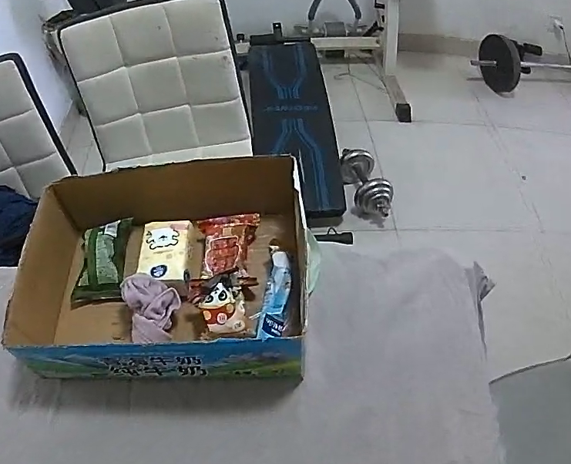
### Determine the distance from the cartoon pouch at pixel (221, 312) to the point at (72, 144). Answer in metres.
A straight line from the cartoon pouch at pixel (221, 312) to the point at (72, 144) would be 1.726 m long.

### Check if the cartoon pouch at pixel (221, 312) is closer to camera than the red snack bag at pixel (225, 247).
yes

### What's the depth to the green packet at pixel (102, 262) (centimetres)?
From the viewpoint of this photo, the green packet at pixel (102, 262) is 56.4 cm away.

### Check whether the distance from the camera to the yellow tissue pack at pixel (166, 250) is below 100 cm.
yes

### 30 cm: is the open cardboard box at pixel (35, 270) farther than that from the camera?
yes

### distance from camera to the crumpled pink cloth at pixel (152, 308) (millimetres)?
The crumpled pink cloth at pixel (152, 308) lies at roughly 506 mm from the camera.

